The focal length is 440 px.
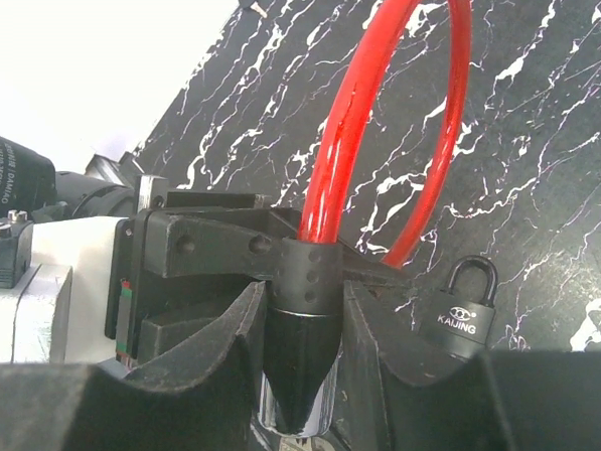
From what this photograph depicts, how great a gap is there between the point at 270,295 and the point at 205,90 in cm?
53.0

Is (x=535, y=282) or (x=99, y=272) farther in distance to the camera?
(x=535, y=282)

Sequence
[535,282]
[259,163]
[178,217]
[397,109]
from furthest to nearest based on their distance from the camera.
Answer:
[259,163] → [397,109] → [535,282] → [178,217]

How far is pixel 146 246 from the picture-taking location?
0.16 m

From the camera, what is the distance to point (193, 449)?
2.43 inches

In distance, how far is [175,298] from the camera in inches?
7.05

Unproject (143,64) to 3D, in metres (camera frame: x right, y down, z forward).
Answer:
(-0.230, -0.235, 0.647)

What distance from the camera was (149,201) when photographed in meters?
0.17

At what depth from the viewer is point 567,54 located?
39.2 centimetres

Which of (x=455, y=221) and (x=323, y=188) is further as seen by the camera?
(x=455, y=221)

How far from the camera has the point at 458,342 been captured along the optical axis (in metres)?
0.35

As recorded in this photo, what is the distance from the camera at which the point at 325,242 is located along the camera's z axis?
0.448 ft

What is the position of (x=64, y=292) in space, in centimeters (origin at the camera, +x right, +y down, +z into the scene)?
(-7.4, 2.1, 13.7)

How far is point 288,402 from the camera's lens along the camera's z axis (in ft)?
0.44

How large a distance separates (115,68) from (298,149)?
311 millimetres

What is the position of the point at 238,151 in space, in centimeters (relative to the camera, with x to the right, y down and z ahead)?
(-7.8, -9.3, 55.6)

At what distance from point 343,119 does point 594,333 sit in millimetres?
316

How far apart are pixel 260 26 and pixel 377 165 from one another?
276 millimetres

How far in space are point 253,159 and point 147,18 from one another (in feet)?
0.87

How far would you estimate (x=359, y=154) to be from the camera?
471 mm

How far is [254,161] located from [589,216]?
1.173 feet

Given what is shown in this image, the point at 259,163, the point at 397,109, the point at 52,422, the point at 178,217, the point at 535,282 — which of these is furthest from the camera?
the point at 259,163
